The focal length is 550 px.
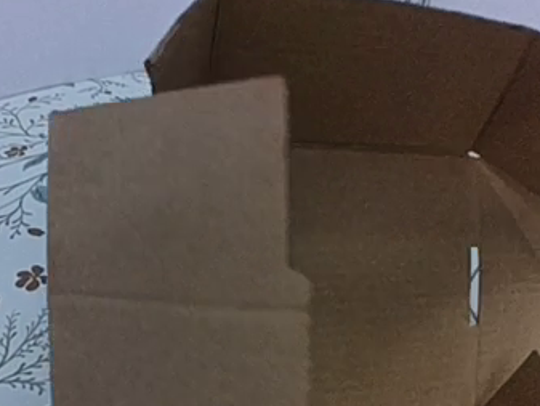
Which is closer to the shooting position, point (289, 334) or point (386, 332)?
point (289, 334)

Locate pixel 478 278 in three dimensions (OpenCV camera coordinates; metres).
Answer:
(0.081, 0.028, 0.199)

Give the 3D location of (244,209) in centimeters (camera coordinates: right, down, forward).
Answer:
(-0.4, 0.1, 9.6)

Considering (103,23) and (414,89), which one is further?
(103,23)

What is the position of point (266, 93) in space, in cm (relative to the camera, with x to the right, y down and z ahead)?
(0.0, -1.9, 9.4)

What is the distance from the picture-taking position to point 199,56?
0.143 meters

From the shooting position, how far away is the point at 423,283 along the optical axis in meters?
0.195

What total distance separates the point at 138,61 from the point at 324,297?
14.03 inches

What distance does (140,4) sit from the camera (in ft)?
1.478

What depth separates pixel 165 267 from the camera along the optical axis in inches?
4.02

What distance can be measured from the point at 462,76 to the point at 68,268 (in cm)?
13.4

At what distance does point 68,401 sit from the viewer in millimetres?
112

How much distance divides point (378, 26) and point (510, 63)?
0.166 feet

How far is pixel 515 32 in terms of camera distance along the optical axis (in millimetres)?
158

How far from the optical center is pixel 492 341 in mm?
198

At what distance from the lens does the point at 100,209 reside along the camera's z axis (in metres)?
0.109

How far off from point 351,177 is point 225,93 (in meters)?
0.104

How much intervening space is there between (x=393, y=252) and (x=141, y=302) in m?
0.114

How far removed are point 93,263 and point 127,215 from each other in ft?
0.045

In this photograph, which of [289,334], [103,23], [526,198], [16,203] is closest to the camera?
[289,334]

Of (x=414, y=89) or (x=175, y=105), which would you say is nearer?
(x=175, y=105)

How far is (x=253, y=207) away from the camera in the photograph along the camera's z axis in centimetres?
9.5

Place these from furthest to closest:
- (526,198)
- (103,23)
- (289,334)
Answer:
1. (103,23)
2. (526,198)
3. (289,334)
